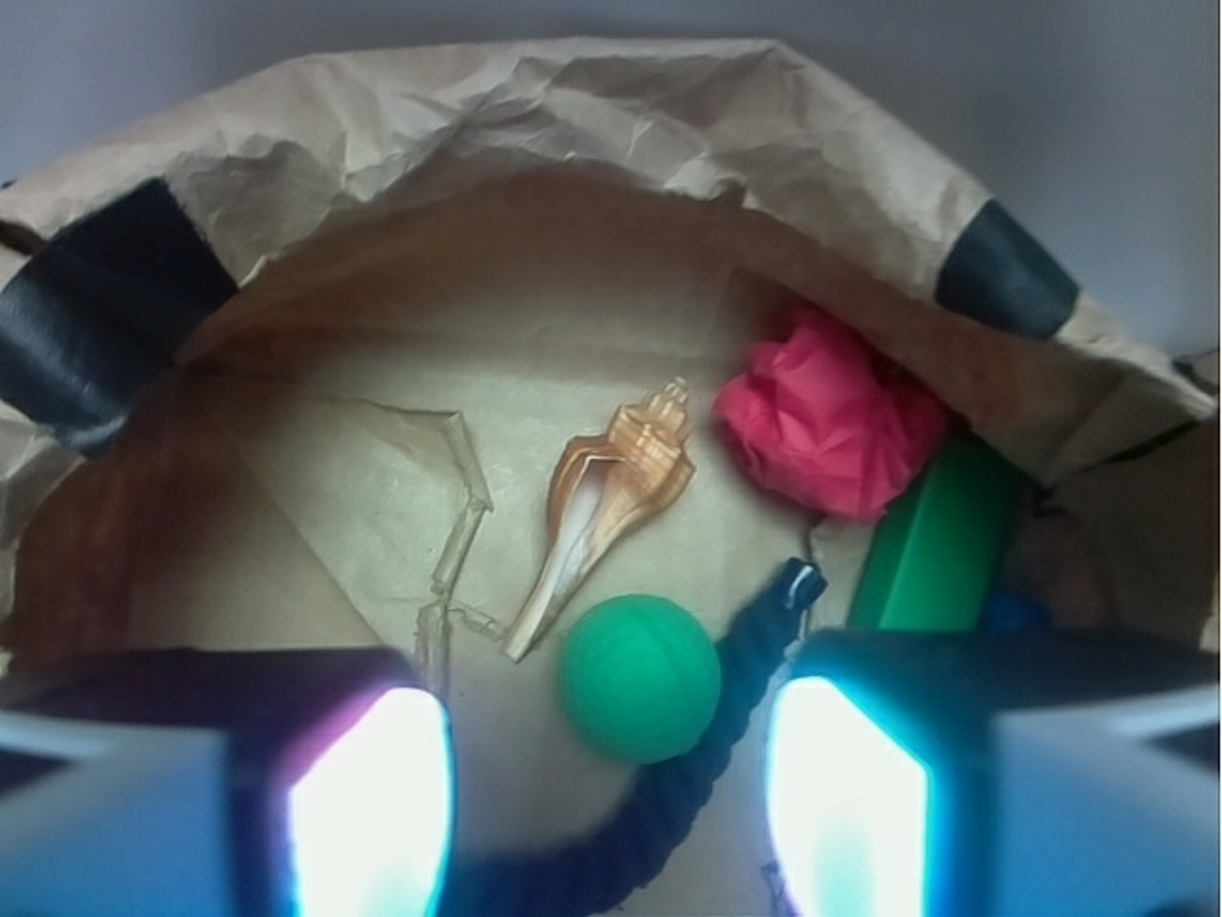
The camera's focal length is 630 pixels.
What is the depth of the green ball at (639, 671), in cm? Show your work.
Actual size ≈ 3.9 cm
Endpoints: (639, 595), (639, 765)
Size in the image = 765 - 595 = 170 px
Distance from the camera = focal length * actual size / size in the image = 630 * 3.9 / 170 = 14.5 cm
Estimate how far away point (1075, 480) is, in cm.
12.8
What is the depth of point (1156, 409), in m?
0.098
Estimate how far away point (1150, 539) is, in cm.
10.6
